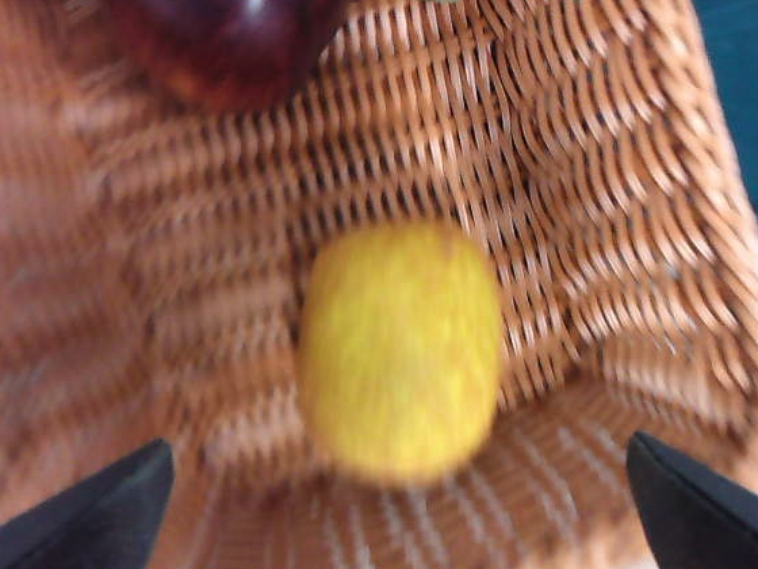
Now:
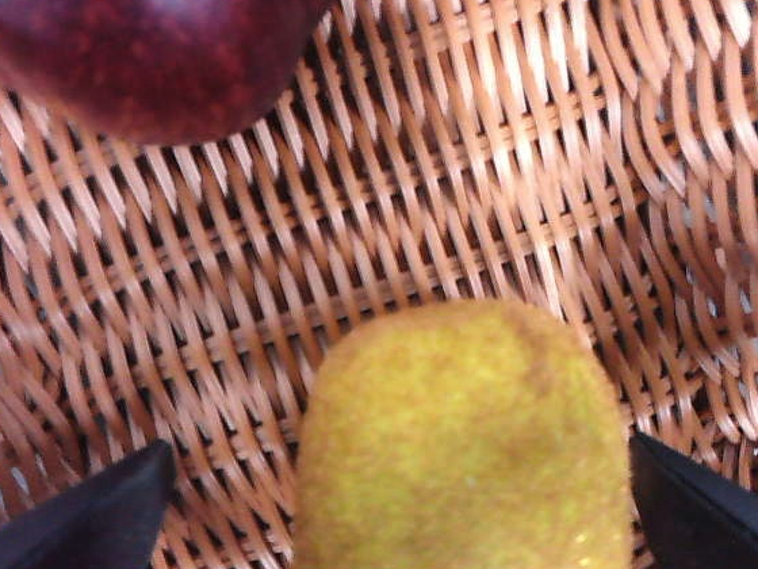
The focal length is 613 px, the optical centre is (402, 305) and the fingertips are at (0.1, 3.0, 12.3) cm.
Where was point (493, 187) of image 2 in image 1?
[429, 163]
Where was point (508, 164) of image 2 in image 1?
[438, 148]
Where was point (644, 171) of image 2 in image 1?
[525, 157]
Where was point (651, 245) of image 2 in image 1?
[531, 207]
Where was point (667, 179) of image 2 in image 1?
[539, 162]
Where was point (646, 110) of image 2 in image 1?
[524, 116]
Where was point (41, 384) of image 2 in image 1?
[122, 282]
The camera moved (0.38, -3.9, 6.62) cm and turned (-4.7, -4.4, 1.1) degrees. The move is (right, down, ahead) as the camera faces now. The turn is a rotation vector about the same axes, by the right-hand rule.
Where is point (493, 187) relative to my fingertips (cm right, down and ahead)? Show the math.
Same point in image 1: (429, 163)
Lens distortion: small
Without the rotation = (429, 163) rotated by (4.7, 4.4, -1.1) degrees = (474, 107)
Parallax in y = 107 - 187 = -80 px
Pixels from centre = 107 - 305 = -198 px
Depth = (focal length * move down - pixels from centre * move ahead) / parallax = (613 * (-3.9) - (-198) * 6.62) / (-80) = (-2390.7 - (-1310.76)) / (-80) = -1079.94 / (-80) = 13.5 cm
Right of the camera = (x - centre x) * depth / focal length = (493 - 402) * 13.5 / 613 = 2.0 cm
Down from the camera = (y - centre y) * depth / focal length = (187 - 305) * 13.5 / 613 = -2.6 cm
From the fingertips = (right, down, depth) - fingertips = (2.0, -2.6, 13.5) - (0.1, 3.0, 12.3) = (1.9, -5.6, 1.2) cm
Between the fingers? no
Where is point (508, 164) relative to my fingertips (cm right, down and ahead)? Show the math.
Same point in image 1: (438, 148)
Lens distortion: small
Without the rotation = (438, 148) rotated by (4.7, 4.4, -1.1) degrees = (483, 91)
Parallax in y = 91 - 164 = -73 px
Pixels from centre = 91 - 305 = -214 px
Depth = (focal length * move down - pixels from centre * move ahead) / parallax = (613 * (-3.9) - (-214) * 6.62) / (-73) = (-2390.7 - (-1416.68)) / (-73) = -974.02 / (-73) = 13.3 cm
Right of the camera = (x - centre x) * depth / focal length = (508 - 402) * 13.3 / 613 = 2.3 cm
Down from the camera = (y - centre y) * depth / focal length = (164 - 305) * 13.3 / 613 = -3.1 cm
From the fingertips = (right, down, depth) - fingertips = (2.3, -3.1, 13.3) - (0.1, 3.0, 12.3) = (2.2, -6.1, 1.0) cm
Between the fingers? no
